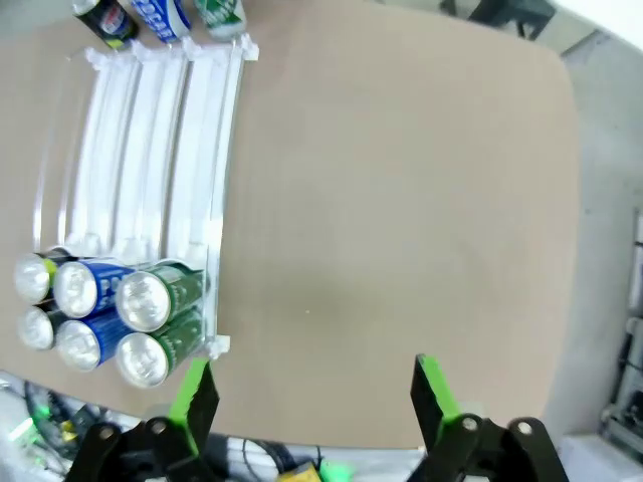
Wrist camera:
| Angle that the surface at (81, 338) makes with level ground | 3 deg |
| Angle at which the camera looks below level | 88 deg |
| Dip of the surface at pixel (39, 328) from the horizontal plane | 3 deg |
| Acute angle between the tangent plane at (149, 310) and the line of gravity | 86 deg |
